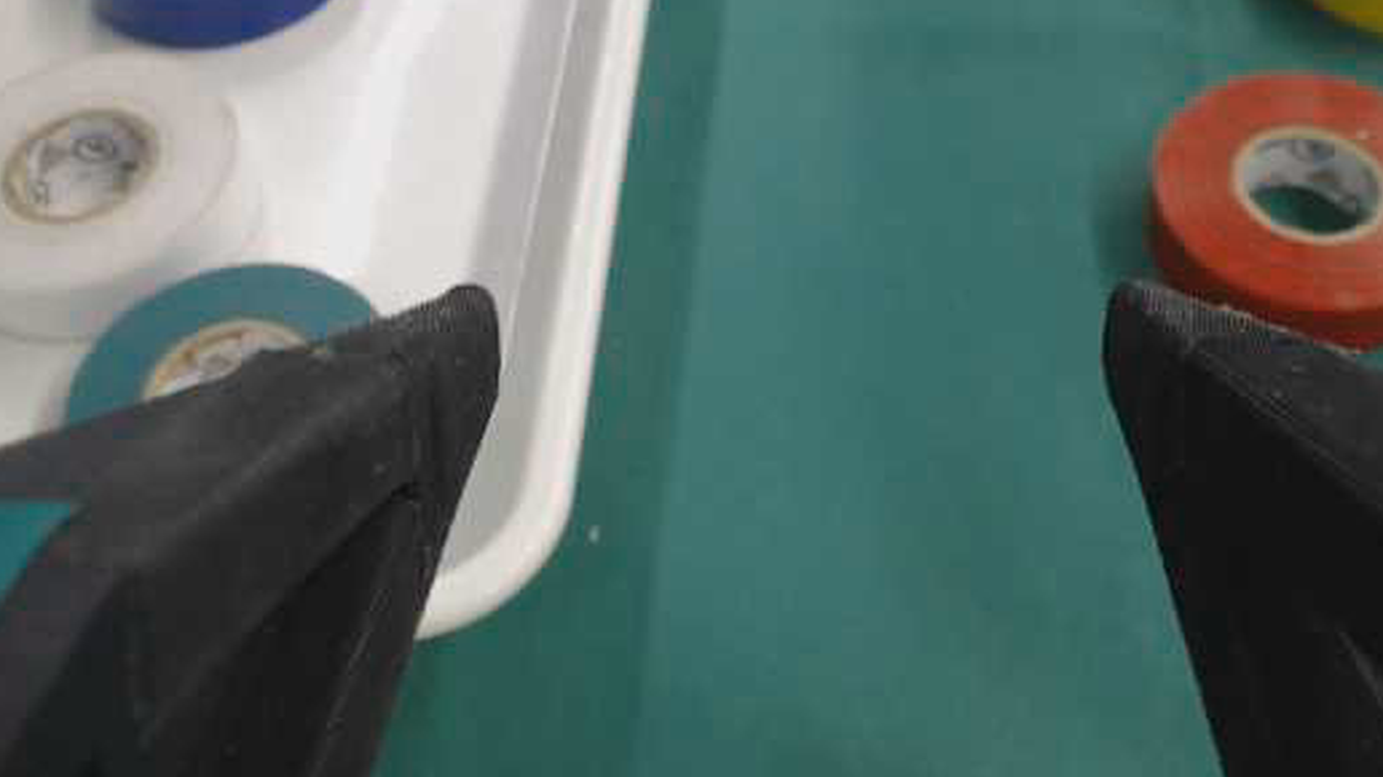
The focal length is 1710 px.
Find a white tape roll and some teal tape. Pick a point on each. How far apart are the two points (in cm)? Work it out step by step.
White tape roll: at (97, 186), depth ≈ 41.6 cm
Teal tape: at (277, 296), depth ≈ 38.7 cm
Offset in the image plane ≈ 5.9 cm
Depth offset = 41.6 - 38.7 = 2.9 cm
Distance = √(offset in the image plane² + depth offset²) = √(5.9² + 2.9²) = 6.6 cm
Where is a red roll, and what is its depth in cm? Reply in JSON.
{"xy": [1354, 282], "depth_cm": 38.5}
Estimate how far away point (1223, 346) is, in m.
0.14
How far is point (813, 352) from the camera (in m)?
0.40
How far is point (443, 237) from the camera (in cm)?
42.3
